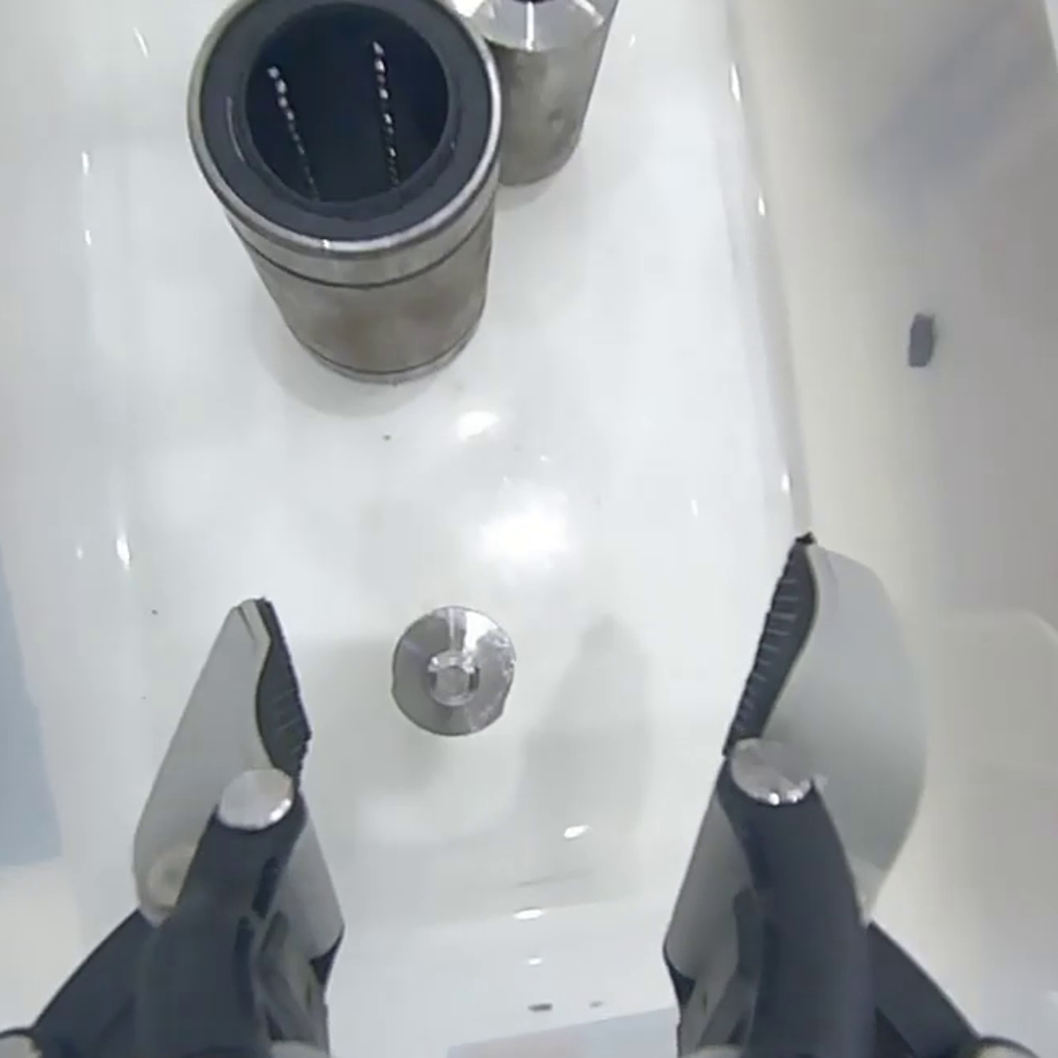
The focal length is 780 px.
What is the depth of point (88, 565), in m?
0.186
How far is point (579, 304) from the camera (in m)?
0.198
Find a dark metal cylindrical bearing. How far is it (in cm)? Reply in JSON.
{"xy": [347, 110], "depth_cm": 14.4}
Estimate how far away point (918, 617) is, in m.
0.165
